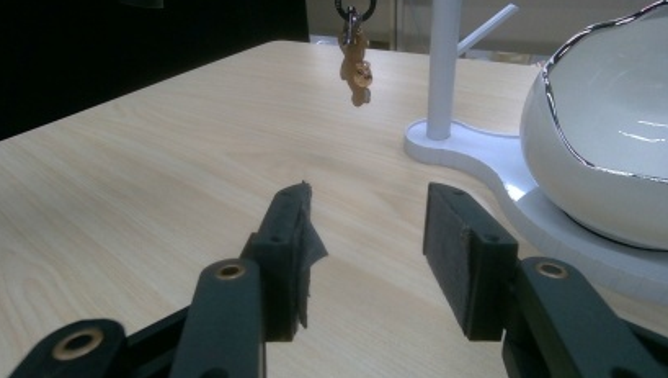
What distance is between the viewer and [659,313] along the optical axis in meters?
0.174

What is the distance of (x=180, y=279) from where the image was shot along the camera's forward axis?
22.4 centimetres

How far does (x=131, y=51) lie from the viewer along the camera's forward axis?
76.8 centimetres

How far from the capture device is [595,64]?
0.209 meters

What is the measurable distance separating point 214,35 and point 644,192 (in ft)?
3.168

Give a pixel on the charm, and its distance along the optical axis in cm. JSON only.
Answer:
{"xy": [356, 66], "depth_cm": 25.5}

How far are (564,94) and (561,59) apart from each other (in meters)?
0.021

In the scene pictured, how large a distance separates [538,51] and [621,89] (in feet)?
5.183

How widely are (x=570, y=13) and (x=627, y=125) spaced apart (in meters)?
1.524

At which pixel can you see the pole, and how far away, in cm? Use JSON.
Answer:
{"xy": [443, 66], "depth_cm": 27.1}

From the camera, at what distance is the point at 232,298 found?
0.061 m

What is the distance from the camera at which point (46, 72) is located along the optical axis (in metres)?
0.661

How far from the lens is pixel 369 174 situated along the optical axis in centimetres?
29.6

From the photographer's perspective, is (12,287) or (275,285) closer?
(275,285)

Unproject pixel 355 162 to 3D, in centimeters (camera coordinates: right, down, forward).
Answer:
(1.9, -2.3, 31.3)

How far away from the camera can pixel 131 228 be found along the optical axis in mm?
269

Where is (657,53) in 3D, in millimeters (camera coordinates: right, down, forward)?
(186, -78, 202)

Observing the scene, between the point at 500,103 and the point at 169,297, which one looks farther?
the point at 500,103
